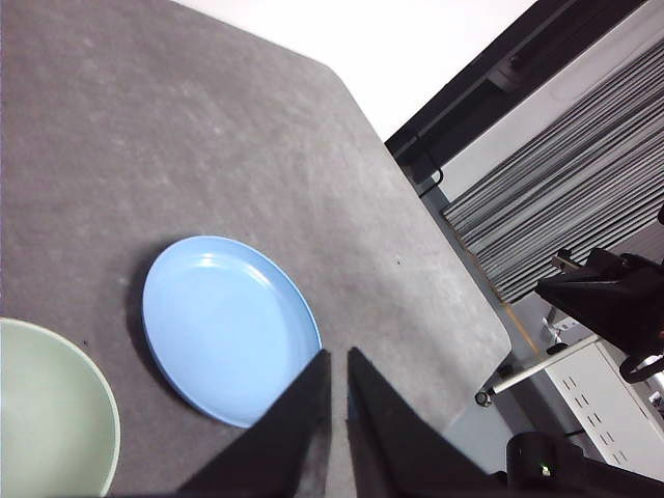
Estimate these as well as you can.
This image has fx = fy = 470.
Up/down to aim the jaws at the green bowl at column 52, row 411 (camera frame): Down
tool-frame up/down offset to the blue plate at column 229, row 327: Down: 16.1 centimetres
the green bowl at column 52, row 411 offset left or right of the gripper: Left: 19.0 centimetres
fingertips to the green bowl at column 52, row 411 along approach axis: 14.9 centimetres
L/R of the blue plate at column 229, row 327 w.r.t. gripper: Left
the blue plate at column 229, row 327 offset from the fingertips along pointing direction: 29.9 centimetres
